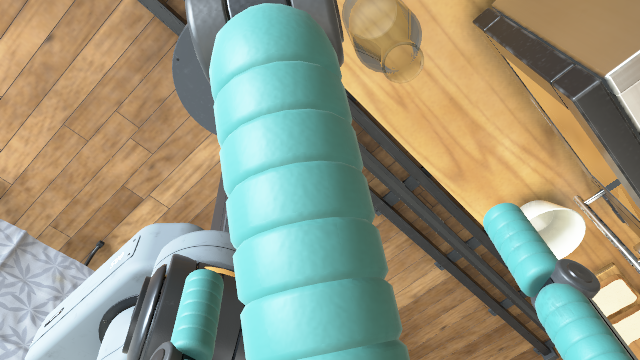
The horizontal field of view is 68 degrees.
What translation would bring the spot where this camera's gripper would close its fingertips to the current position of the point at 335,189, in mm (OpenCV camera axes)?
(-3, 2, -130)

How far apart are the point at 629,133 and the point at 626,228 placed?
1.852 ft

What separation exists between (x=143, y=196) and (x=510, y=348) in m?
2.049

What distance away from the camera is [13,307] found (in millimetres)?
1470

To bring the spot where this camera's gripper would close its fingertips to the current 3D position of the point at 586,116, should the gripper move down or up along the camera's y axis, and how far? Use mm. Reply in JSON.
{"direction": "up", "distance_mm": 59}

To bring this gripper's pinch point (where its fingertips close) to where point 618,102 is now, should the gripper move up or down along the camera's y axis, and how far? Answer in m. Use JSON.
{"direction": "up", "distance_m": 0.071}

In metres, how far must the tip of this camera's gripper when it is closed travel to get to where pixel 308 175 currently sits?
0.130

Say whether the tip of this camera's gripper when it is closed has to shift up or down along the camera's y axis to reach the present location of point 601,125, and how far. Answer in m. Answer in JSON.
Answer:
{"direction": "up", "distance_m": 0.051}

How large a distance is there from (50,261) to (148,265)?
55.44 inches

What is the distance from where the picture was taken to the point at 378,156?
1.842 metres

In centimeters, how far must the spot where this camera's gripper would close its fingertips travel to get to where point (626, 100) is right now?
38.5

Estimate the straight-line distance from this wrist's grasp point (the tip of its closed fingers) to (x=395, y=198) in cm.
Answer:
179.6

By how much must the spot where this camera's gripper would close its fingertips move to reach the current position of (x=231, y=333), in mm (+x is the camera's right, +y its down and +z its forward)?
(-71, 115, 177)

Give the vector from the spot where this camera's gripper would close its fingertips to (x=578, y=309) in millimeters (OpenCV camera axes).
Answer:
(73, 39, -35)

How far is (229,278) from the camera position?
0.381 metres

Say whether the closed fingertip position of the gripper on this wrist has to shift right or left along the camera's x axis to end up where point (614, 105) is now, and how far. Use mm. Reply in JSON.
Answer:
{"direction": "right", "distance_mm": 268}

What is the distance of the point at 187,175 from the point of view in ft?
5.996

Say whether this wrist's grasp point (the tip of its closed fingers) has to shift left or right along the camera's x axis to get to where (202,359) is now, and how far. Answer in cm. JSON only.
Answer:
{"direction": "left", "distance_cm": 4.6}

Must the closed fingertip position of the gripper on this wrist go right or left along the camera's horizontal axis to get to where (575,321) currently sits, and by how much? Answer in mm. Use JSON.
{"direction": "right", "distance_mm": 70}

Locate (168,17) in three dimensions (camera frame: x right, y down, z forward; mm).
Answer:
(-469, -503, 1466)
